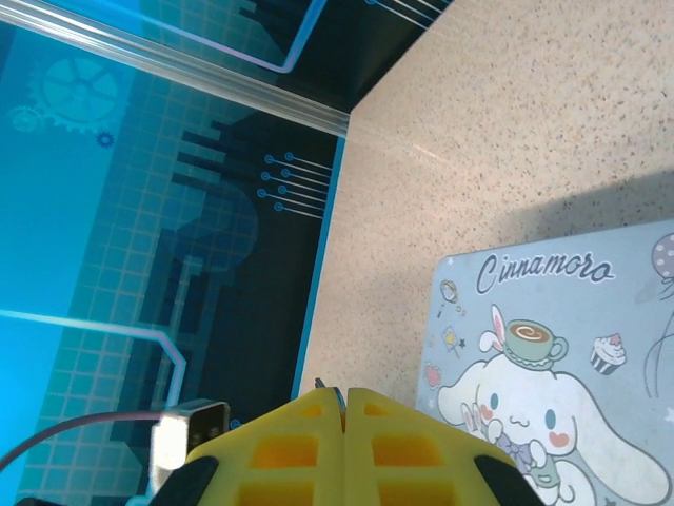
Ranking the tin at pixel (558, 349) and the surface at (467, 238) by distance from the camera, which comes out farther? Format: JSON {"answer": "surface at (467, 238)"}
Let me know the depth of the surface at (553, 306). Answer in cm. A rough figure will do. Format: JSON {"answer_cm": 19}
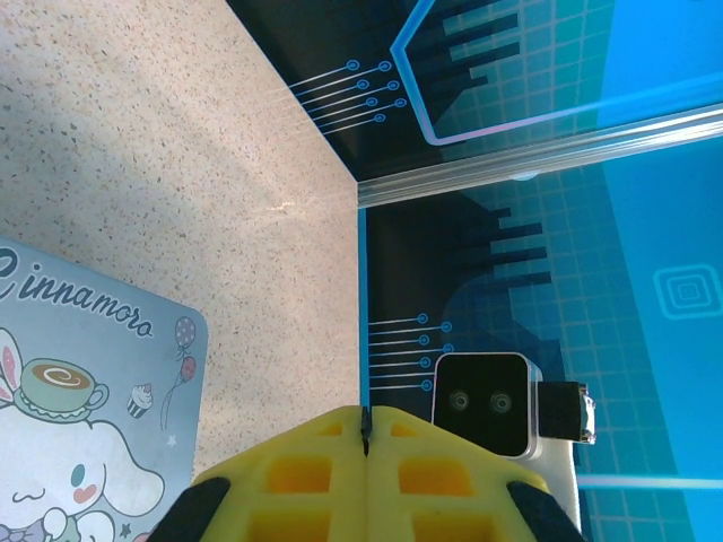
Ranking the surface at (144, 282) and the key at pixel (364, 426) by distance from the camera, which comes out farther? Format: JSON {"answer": "surface at (144, 282)"}
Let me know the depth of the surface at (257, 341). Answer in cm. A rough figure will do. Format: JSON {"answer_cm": 43}
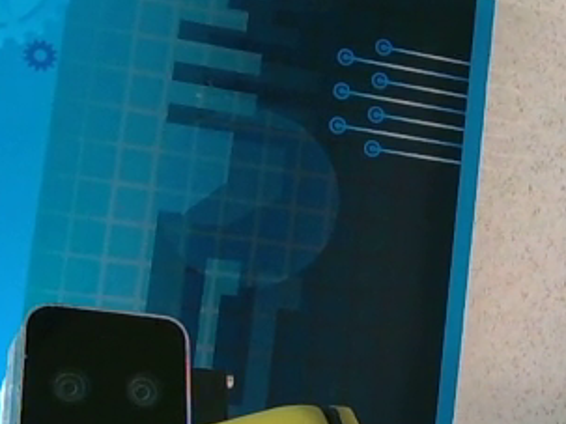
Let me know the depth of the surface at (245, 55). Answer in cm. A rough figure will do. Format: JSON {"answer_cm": 77}
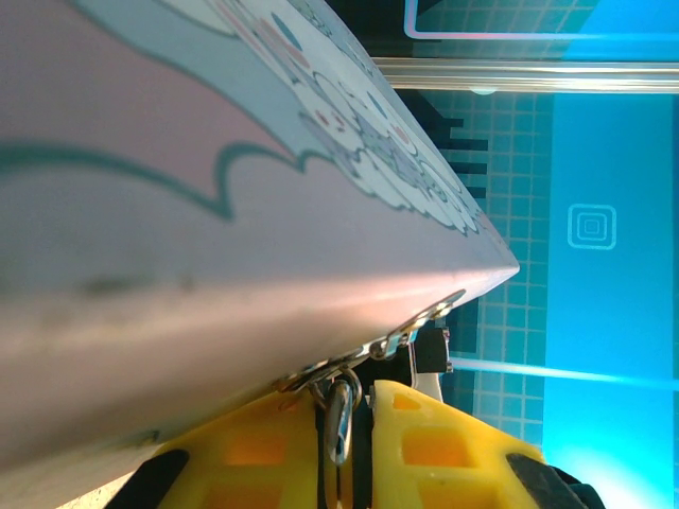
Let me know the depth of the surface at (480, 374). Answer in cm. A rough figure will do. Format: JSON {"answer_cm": 68}
